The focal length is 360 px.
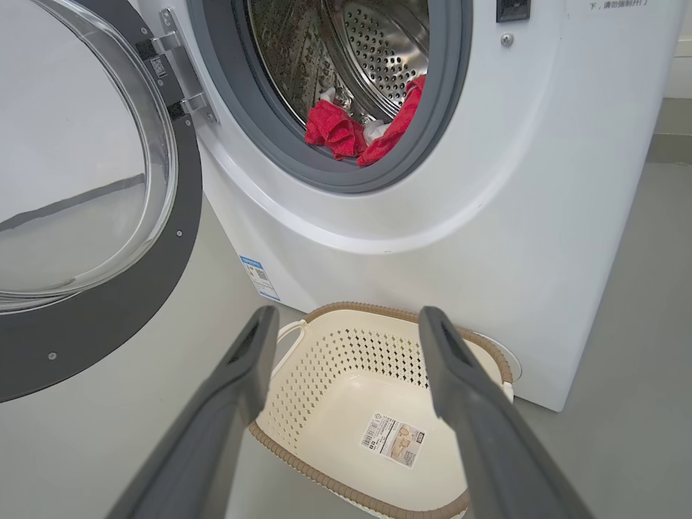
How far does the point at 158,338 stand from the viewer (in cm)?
75.6

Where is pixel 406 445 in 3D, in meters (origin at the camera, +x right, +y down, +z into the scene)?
(0.079, 0.246, 0.467)

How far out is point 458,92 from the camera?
29.0cm

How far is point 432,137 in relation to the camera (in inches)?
12.81

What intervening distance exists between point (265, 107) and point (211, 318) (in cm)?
48.5

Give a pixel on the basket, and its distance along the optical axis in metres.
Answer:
[323,390], 0.553 metres

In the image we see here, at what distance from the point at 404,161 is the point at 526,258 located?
148 mm

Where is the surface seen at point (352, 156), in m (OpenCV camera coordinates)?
(0.007, -0.137, 0.475)

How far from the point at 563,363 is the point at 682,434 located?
0.188m

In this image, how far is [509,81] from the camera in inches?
10.33

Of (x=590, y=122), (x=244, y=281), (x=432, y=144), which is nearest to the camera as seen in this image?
(x=590, y=122)

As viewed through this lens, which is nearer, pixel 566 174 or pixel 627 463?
pixel 566 174

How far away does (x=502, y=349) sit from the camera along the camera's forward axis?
43.2cm

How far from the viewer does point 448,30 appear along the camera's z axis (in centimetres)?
26.2

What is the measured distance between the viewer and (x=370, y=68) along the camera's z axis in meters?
0.593

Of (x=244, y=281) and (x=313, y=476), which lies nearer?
(x=313, y=476)

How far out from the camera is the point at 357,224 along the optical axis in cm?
46.2

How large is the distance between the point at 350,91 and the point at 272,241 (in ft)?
0.950
